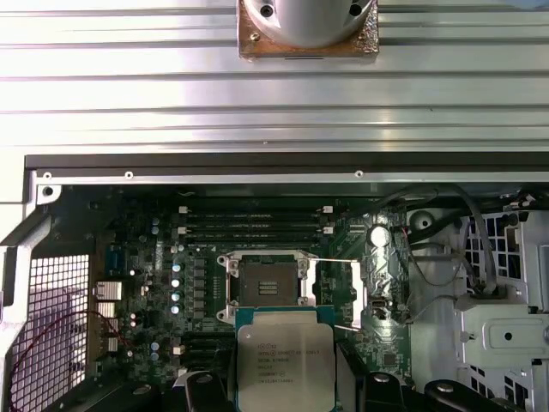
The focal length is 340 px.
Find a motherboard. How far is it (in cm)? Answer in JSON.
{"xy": [190, 259], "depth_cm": 34.5}
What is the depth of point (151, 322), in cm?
33.9
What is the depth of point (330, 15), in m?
0.339
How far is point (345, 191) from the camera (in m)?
0.326
